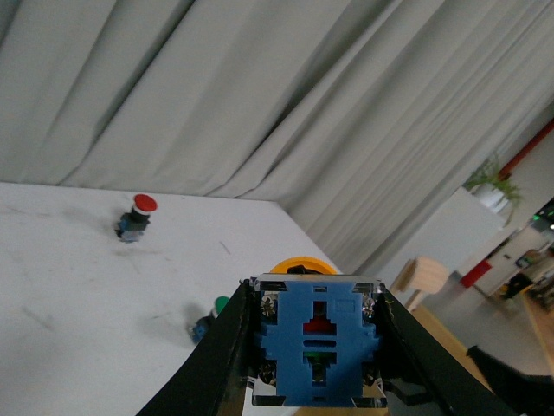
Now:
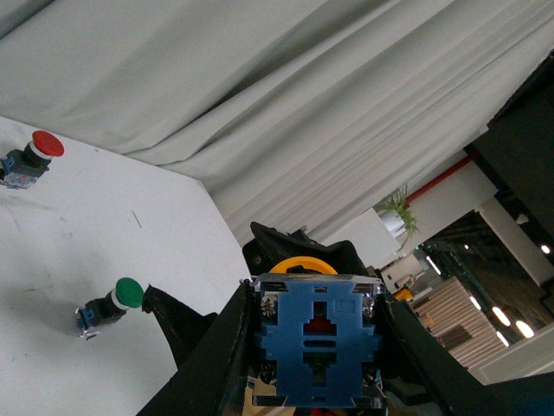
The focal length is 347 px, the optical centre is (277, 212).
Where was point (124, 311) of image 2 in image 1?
hidden
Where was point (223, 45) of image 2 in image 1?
[262, 81]
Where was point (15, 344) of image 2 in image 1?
[152, 359]
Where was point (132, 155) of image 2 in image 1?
[212, 194]
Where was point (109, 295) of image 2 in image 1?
[211, 312]
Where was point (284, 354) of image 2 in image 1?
moved
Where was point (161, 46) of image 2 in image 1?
[212, 100]
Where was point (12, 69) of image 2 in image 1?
[112, 154]
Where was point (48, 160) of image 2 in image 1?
[148, 215]
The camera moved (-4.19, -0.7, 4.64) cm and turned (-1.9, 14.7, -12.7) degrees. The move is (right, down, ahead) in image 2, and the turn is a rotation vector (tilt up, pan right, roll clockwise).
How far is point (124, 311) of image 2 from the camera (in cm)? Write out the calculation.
Match in image 1: hidden, so can't triangulate
Estimated depth ≈ 38.2 cm
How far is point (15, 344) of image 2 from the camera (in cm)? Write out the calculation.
Match in image 1: (152, 359)
Lens distortion: small
Without the rotation = (152, 359) rotated by (1.9, -14.7, 12.7) degrees = (7, 321)
Shift in y = 321 − 344 = -23 px
Pixels from centre = 321 − 212 = 109 px
Depth = (focal length × move down − pixels from centre × move ahead) / shift = (347 × (-0.7) − 109 × 4.64) / (-23) = (-242.9 − 505.76) / (-23) = -748.66 / (-23) = 32.6 cm
